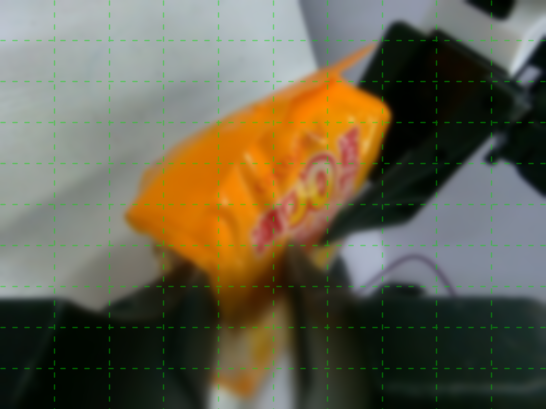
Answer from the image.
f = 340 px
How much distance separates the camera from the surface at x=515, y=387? around 1.2 in
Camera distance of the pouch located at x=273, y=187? around 5.2 in
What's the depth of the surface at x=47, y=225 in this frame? around 8.7 in
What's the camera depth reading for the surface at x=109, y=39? around 10.3 in
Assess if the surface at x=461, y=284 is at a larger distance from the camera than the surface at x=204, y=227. yes
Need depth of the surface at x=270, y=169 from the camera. around 5.2 in
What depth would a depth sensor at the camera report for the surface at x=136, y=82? around 11.0 in
